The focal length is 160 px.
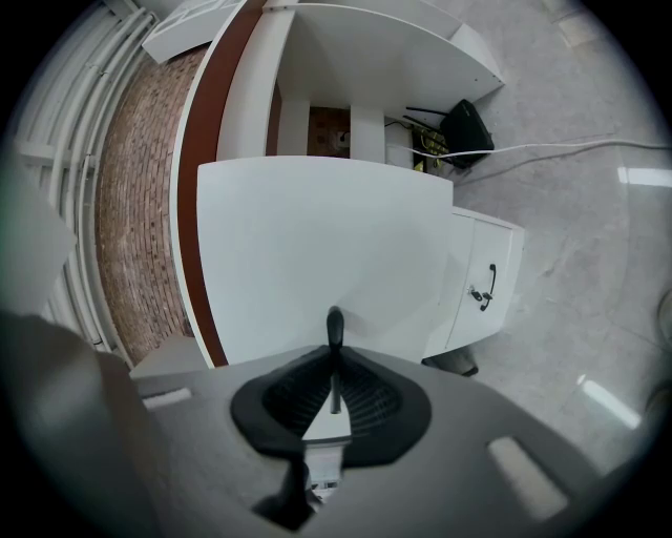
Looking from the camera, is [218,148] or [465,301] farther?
[465,301]

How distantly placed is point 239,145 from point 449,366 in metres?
0.928

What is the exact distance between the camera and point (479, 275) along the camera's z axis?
0.272 metres

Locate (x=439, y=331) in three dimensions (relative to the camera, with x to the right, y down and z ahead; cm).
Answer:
(21.8, 13.4, 28.9)

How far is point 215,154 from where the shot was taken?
0.173m

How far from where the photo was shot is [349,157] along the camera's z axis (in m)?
0.683

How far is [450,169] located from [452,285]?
23.61 inches

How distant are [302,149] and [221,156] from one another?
0.471 m

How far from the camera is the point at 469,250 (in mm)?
250

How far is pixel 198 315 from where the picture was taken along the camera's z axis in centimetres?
16.3

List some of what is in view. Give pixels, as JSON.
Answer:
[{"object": "white cabinet door", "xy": [485, 285]}]

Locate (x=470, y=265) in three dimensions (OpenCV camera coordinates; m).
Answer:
(0.267, -0.006, 0.260)

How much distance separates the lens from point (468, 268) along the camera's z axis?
0.857 ft

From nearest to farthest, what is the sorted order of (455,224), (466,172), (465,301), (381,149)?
(455,224)
(465,301)
(466,172)
(381,149)

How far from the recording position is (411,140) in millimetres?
647

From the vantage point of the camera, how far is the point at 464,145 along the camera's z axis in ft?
1.301

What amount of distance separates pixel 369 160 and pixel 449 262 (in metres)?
0.559

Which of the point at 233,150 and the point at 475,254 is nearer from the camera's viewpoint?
the point at 233,150
